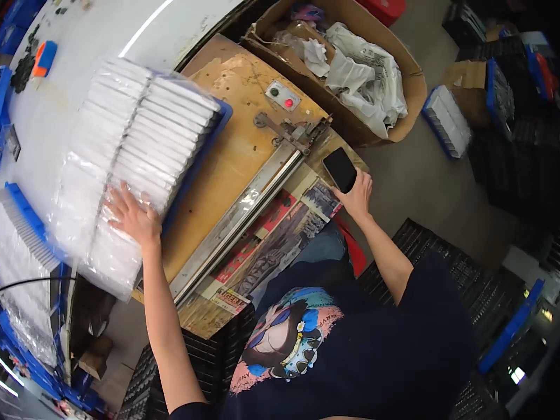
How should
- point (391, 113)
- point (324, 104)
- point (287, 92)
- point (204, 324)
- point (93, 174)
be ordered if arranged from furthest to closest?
point (204, 324), point (391, 113), point (324, 104), point (287, 92), point (93, 174)

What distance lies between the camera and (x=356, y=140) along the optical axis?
70.3 cm

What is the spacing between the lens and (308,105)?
527mm

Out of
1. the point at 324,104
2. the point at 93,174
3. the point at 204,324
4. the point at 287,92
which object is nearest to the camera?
the point at 93,174

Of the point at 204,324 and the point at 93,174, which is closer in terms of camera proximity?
the point at 93,174

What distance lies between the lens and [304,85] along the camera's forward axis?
1.783 feet

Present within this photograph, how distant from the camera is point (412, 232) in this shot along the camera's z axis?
1.49m

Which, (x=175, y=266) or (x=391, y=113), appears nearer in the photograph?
(x=175, y=266)

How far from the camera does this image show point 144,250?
0.39m

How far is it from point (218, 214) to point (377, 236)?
419 millimetres

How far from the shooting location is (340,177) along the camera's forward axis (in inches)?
24.65

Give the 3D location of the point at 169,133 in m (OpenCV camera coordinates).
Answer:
(-0.213, -0.151, 0.361)

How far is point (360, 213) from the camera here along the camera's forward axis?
1.805 ft

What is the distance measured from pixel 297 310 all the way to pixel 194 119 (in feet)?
1.22

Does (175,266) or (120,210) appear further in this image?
(175,266)

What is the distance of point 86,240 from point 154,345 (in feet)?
1.04

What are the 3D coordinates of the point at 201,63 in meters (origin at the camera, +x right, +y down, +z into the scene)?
(-0.199, -0.392, 0.449)

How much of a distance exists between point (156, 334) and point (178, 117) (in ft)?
1.36

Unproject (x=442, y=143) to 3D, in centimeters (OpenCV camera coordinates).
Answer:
(150.0, -57.8, 148.1)

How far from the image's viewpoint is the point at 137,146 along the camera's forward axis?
0.36 meters

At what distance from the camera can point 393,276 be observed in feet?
1.27

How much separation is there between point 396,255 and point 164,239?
2.053 feet

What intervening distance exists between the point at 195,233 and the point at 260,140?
1.045 ft
